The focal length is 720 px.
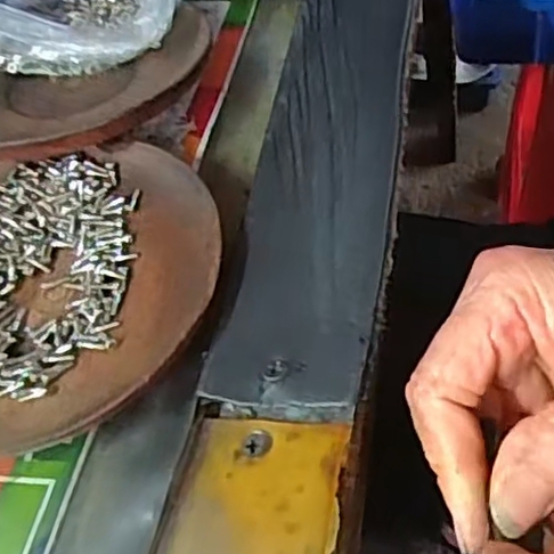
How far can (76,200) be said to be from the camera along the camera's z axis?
10.85 inches

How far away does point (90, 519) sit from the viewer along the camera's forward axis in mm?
220

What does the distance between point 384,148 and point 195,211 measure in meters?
0.073

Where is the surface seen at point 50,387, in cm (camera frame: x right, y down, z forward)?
(-6.5, 3.1, 23.7)

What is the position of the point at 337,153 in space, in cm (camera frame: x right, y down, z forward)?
(2.4, -4.7, 26.6)

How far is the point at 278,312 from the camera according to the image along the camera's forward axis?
236 millimetres

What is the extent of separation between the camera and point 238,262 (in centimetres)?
24.8

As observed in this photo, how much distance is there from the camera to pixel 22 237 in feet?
0.897

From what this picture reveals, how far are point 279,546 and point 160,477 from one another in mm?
40

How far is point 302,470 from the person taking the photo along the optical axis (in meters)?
0.218

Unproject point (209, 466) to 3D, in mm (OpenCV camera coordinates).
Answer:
(-18, 54, 224)

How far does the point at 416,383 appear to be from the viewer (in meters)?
0.211

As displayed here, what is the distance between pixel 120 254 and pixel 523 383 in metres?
0.142

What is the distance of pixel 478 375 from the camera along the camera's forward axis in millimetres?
204

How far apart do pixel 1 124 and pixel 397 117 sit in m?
0.148

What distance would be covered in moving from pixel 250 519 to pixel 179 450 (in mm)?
29

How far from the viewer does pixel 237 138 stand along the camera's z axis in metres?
0.292
